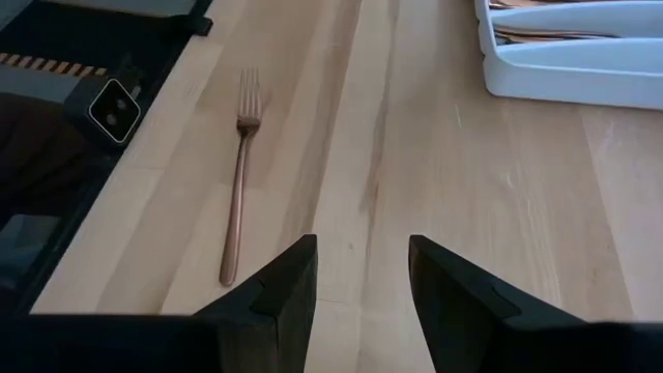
Question: Camera-to-point at x=594, y=285 range (millimetres)? Digits only.
Answer: 241

Question: How much is the distance from the point at x=193, y=282 to the point at x=594, y=285 (millimetres)? Digits only.
Answer: 291

Question: Given 160 mm, is the point at x=307, y=277 nearer the camera than that?
Answer: yes

